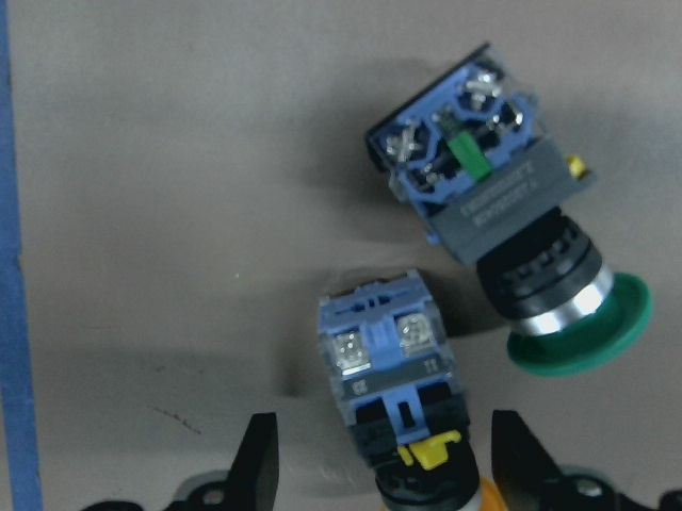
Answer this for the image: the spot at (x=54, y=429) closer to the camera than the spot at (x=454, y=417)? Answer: No.
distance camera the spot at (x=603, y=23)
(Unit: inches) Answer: Somewhere near 5.1 inches.
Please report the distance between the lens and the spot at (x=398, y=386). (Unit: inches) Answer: Looks like 4.7 inches.
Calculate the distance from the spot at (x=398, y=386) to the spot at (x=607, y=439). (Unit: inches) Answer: Somewhere around 3.6 inches.
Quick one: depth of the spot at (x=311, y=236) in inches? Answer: I'd estimate 5.6 inches.
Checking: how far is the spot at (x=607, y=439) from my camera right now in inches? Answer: 6.5 inches, roughly.
